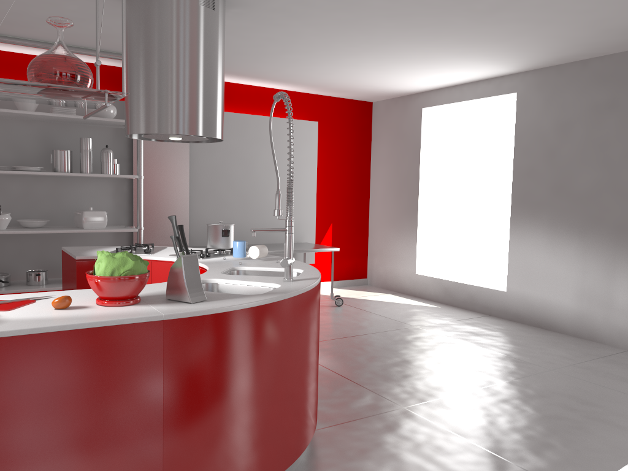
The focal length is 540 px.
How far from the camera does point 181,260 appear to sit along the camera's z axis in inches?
81.4

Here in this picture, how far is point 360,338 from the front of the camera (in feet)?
16.2

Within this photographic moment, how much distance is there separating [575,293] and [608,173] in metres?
1.15

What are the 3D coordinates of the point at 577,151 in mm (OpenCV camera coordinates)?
(2477, -793, 5115)

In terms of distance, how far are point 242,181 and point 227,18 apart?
2502mm

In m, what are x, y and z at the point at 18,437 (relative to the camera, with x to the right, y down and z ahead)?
(-0.90, 0.62, 1.66)

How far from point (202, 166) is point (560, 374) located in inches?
162

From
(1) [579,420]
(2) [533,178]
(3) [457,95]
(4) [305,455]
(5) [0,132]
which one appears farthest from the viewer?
(3) [457,95]

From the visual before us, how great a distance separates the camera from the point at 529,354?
456cm

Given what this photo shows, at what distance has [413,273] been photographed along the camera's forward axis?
23.1 feet

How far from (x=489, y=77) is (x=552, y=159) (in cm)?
121

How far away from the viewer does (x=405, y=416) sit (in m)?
3.22

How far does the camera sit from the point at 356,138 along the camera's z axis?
7.56m

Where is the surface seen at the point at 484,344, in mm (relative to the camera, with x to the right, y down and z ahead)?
(1521, 969, 4843)

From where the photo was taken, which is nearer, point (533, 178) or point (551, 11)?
point (551, 11)

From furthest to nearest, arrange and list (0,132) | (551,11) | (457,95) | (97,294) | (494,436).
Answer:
(457,95), (0,132), (551,11), (494,436), (97,294)

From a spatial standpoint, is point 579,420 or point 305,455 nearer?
point 305,455

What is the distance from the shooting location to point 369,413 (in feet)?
10.7

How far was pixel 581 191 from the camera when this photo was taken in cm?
509

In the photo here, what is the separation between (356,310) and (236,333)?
414 centimetres

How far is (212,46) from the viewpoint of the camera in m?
3.47

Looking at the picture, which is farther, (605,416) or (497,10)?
(497,10)

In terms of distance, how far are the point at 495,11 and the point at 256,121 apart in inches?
128
